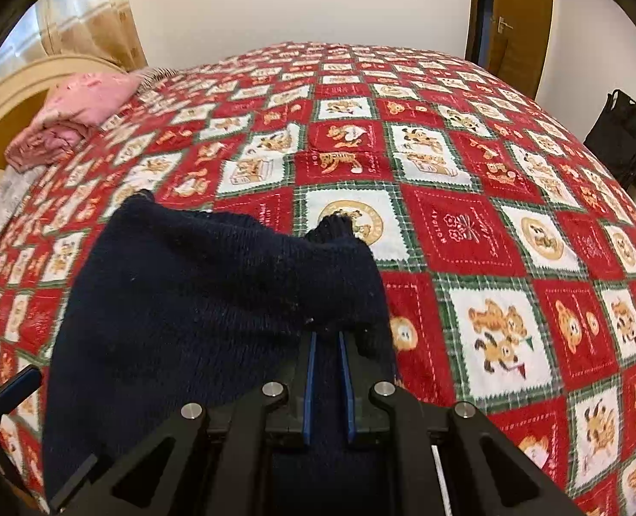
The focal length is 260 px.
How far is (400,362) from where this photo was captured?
13.6cm

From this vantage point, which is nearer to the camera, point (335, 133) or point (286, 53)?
point (335, 133)

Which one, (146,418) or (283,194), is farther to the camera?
(283,194)

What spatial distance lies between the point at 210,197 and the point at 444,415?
266mm

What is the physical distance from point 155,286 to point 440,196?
0.230 metres

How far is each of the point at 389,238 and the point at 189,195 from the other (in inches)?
8.44

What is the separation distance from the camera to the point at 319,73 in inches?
20.23

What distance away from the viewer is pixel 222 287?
11.4 cm

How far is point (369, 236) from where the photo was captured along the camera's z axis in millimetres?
194

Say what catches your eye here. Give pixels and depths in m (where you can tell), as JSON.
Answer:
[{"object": "dark navy knitted garment", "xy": [218, 300], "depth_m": 0.112}, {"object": "pink folded blanket", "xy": [81, 103]}, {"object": "red patchwork bedspread", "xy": [471, 240], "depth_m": 0.186}, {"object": "headboard", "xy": [16, 86]}]

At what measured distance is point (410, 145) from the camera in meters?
0.276

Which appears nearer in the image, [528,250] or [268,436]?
[268,436]

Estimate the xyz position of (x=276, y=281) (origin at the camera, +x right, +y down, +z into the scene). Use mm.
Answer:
(-18, 10, 113)

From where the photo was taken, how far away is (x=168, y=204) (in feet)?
0.836

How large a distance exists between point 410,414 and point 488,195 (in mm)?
242

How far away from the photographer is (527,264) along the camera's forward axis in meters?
0.169

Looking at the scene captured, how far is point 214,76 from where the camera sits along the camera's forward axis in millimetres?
667

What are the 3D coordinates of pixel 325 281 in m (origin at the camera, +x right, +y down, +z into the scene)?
(0.003, 0.010, 0.114)
